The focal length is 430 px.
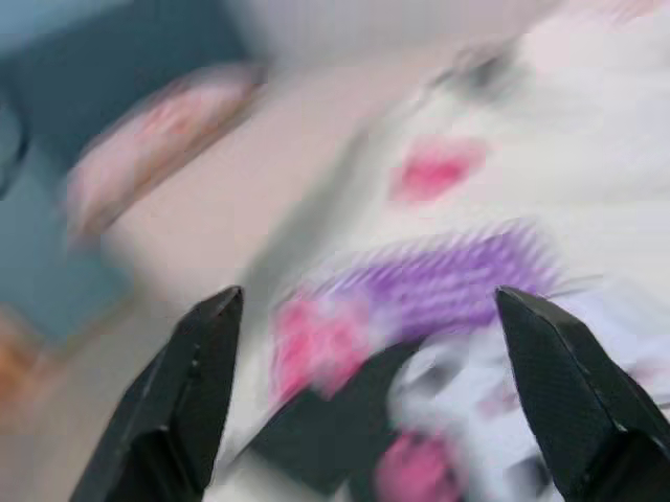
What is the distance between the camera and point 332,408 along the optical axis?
22.6 centimetres

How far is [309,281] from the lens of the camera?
326mm

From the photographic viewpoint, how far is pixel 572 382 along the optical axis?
0.249ft

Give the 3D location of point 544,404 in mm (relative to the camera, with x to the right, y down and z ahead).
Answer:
(43, 33, 86)

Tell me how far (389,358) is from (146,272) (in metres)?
0.751

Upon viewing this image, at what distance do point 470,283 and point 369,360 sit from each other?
7.4cm

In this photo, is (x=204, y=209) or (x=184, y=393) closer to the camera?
(x=184, y=393)

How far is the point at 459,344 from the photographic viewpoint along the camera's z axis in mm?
213

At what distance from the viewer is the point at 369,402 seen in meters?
0.217

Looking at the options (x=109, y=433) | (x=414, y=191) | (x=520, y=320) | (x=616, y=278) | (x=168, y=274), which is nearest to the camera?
(x=109, y=433)

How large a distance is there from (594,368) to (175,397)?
0.072 m

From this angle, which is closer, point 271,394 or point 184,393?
point 184,393

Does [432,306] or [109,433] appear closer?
[109,433]

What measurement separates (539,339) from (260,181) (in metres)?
0.788

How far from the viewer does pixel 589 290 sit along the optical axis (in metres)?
0.207

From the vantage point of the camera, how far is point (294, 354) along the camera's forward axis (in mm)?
270

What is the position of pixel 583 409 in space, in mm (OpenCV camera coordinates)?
(43, 29, 73)

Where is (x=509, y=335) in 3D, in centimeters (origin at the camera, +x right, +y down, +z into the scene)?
(4.3, 2.3, 10.5)

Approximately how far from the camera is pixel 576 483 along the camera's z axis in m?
0.074

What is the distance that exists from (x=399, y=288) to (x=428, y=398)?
0.087 m

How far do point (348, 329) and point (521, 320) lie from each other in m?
0.172

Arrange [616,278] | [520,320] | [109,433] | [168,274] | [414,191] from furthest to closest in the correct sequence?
[168,274]
[414,191]
[616,278]
[520,320]
[109,433]

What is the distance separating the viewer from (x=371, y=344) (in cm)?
24.9
